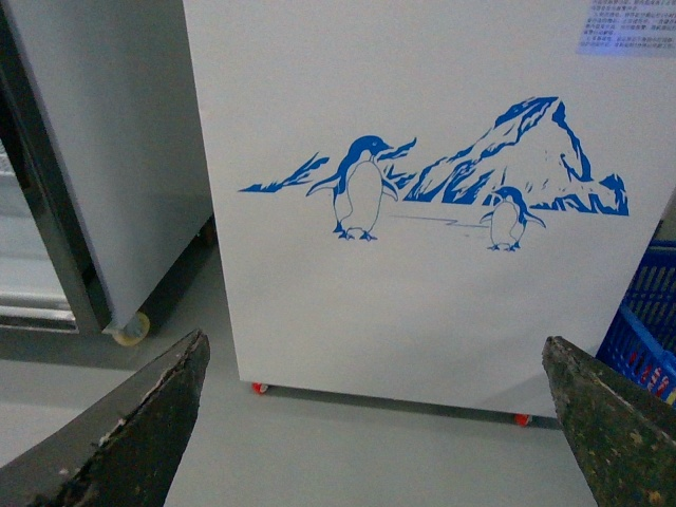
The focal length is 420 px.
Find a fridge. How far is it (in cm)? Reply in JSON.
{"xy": [442, 180], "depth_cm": 43.6}
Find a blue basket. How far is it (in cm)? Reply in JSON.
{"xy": [637, 348], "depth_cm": 54.9}
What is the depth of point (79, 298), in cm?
58.3
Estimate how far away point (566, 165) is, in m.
0.413
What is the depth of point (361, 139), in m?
0.424
